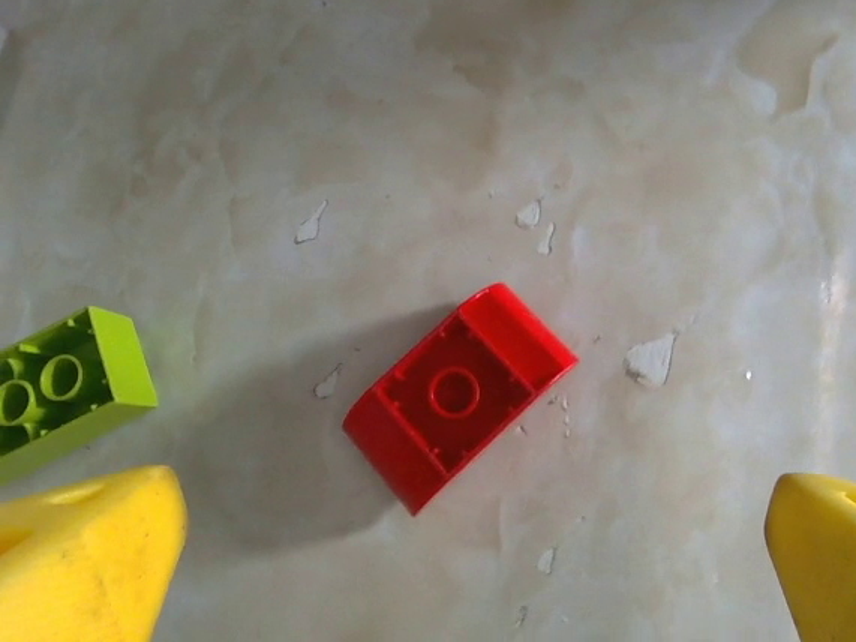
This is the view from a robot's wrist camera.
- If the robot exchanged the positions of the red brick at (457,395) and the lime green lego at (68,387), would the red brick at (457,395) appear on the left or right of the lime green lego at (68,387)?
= left
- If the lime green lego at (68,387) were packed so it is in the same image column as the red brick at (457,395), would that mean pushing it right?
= yes
